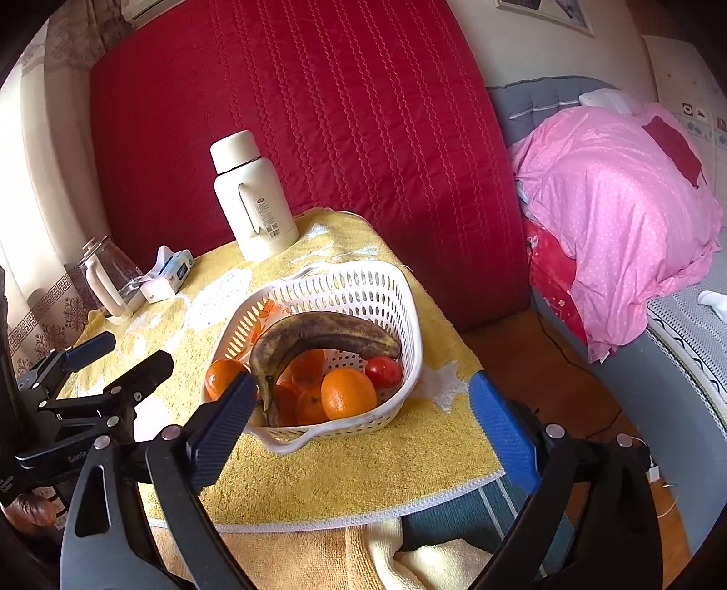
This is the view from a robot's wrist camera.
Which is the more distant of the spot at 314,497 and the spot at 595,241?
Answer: The spot at 595,241
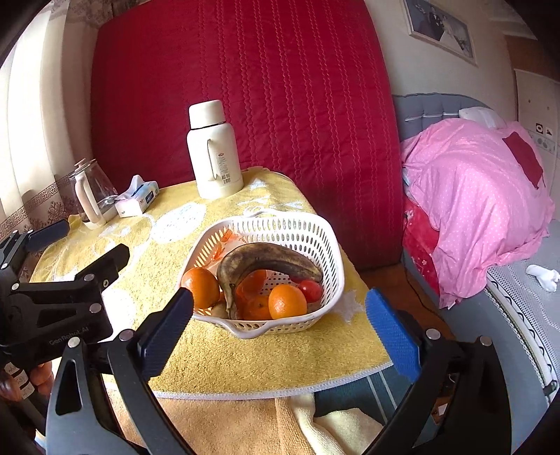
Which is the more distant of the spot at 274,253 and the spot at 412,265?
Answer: The spot at 412,265
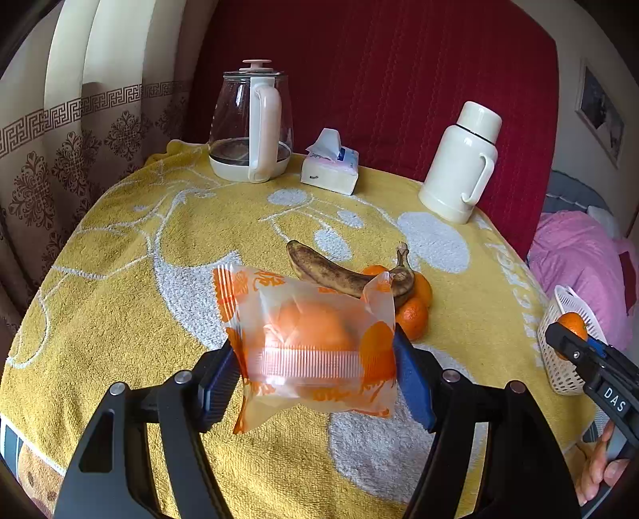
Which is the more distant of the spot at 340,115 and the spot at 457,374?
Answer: The spot at 340,115
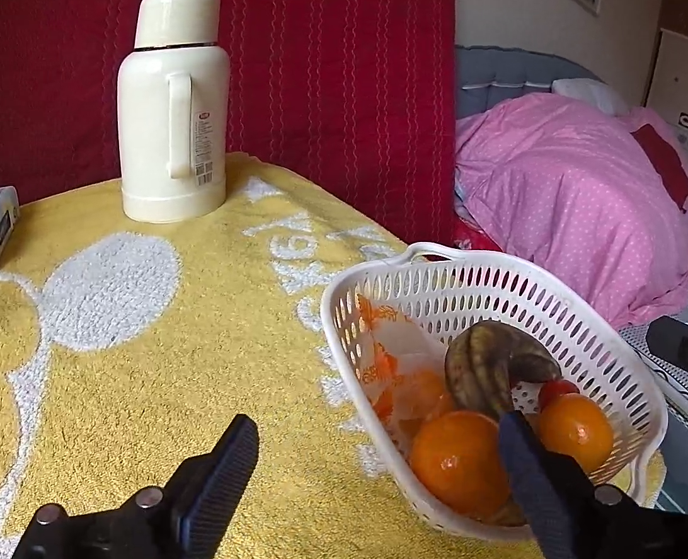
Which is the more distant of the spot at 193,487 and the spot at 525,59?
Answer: The spot at 525,59
